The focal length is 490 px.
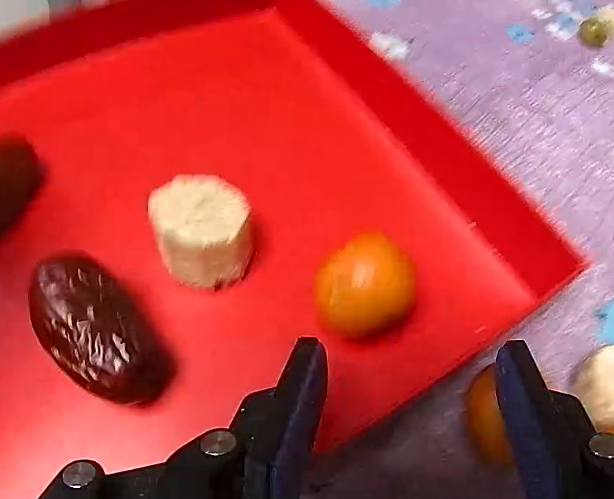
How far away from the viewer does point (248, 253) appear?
166 millimetres

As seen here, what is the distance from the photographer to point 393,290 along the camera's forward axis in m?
0.143

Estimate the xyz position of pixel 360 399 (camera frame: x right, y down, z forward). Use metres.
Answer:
(0.016, 0.047, 0.147)

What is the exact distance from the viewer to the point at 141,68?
0.751 ft

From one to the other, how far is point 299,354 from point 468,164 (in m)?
0.108

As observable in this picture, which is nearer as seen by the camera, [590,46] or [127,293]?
[127,293]

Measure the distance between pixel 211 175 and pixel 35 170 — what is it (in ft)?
0.260

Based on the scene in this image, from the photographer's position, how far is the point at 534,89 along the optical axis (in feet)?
0.855

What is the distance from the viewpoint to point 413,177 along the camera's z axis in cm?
20.2

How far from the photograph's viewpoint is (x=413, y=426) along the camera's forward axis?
14.4 cm

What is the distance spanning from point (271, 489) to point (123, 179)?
0.151 metres

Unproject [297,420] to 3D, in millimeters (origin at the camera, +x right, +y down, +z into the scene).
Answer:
(-3, 33, 91)

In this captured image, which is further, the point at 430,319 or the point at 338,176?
the point at 338,176

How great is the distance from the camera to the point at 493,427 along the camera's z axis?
0.129 meters

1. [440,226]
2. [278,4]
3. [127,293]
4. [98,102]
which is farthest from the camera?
[278,4]

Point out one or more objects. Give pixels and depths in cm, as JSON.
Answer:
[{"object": "pale chunk", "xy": [200, 231], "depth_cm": 15.0}]

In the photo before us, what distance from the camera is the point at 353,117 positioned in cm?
22.0

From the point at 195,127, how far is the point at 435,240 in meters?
0.116
